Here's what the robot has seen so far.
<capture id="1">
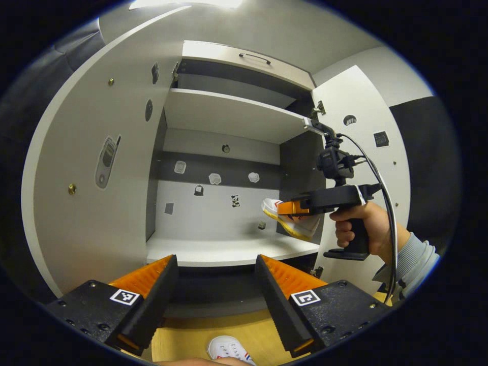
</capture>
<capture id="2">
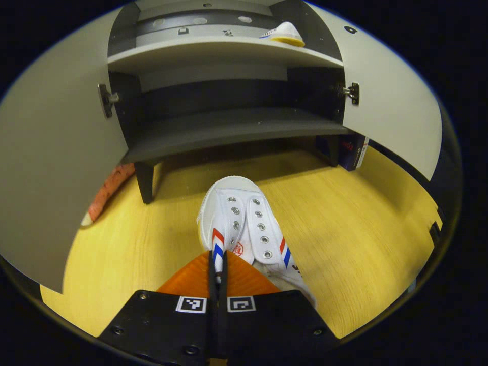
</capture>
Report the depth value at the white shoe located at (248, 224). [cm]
About 16.0 cm
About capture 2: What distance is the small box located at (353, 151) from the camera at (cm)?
About 34.0 cm
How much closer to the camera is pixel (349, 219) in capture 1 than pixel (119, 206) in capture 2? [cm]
5.6 cm
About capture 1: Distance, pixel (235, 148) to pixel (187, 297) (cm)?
About 60.6 cm
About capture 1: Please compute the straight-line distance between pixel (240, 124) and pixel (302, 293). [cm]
About 53.7 cm
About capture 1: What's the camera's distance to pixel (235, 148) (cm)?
About 61.6 cm
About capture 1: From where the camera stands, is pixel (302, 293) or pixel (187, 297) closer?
Pixel (302, 293)
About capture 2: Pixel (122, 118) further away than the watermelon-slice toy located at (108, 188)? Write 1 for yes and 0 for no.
0
